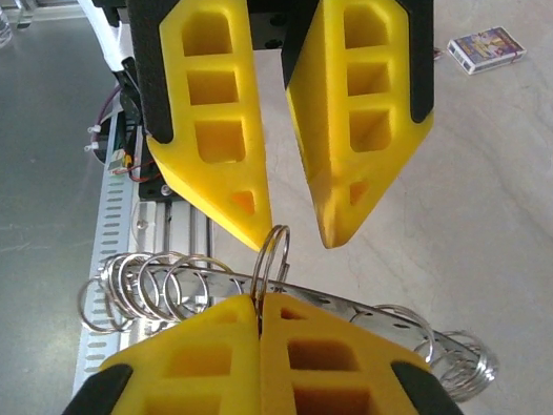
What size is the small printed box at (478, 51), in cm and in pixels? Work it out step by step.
True size ≈ 9.2 cm
Edge pixels: (455, 59), (516, 41)
Size in the image = √((516 - 455)² + (59 - 41)²) = 64 px
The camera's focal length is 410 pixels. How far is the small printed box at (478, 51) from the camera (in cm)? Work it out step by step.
Depth = focal length × true size / size in the image = 410 × 9.2 / 64 = 58.9 cm
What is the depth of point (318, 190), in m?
0.114
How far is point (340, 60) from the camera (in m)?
0.098
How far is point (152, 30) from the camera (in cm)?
9.1
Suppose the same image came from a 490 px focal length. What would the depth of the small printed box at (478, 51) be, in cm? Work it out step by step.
Depth = focal length × true size / size in the image = 490 × 9.2 / 64 = 70.4 cm
